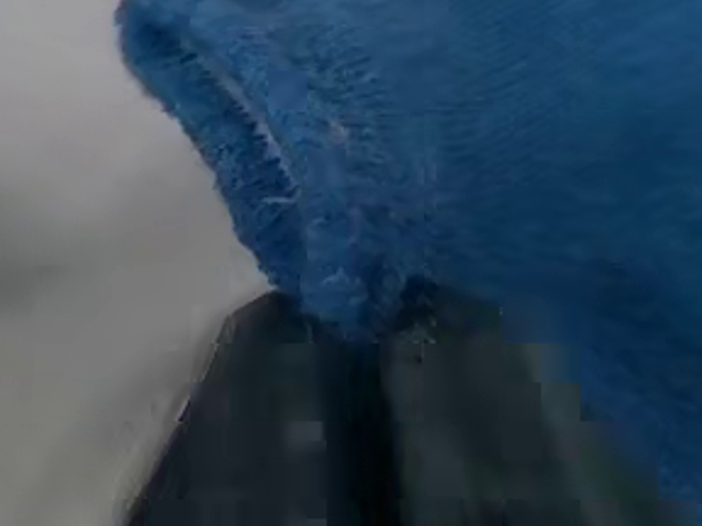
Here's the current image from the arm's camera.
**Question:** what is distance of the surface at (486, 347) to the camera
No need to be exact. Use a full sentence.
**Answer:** The distance from the camera to the surface at (486, 347) is 3 in.

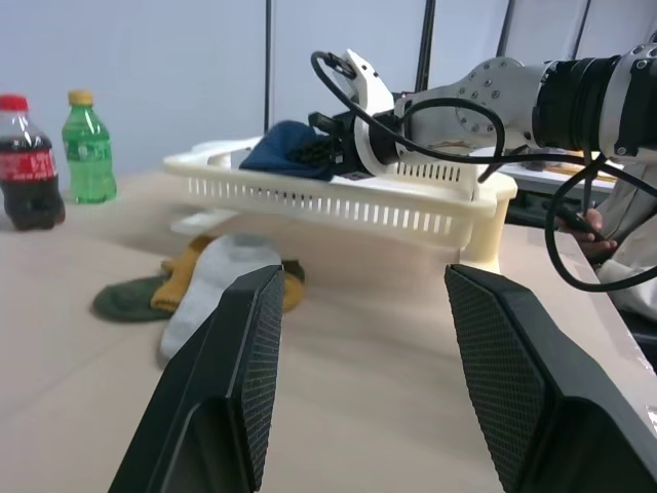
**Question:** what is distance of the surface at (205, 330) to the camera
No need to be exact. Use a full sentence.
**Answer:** The distance from the camera to the surface at (205, 330) is 3 in.

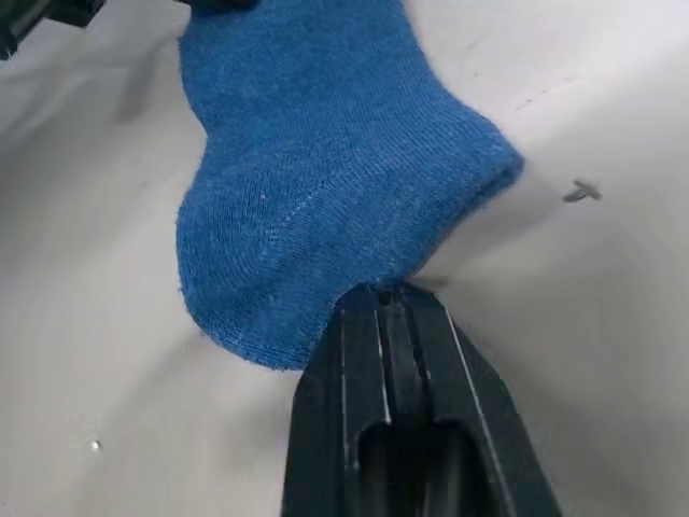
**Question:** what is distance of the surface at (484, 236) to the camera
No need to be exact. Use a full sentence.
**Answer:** The distance from the camera to the surface at (484, 236) is 4 in.

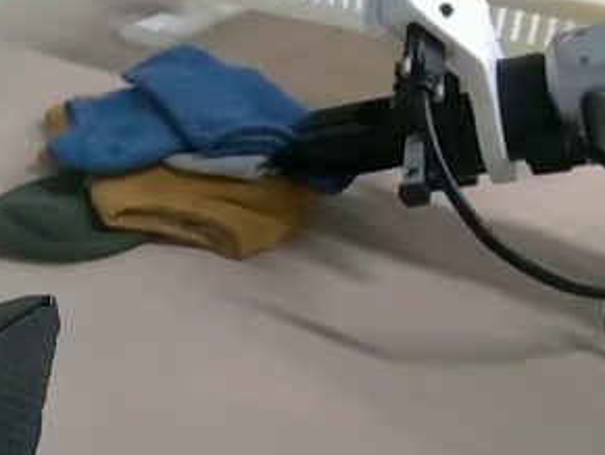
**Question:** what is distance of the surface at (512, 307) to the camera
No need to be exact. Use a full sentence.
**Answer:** The distance from the camera to the surface at (512, 307) is 14 in.

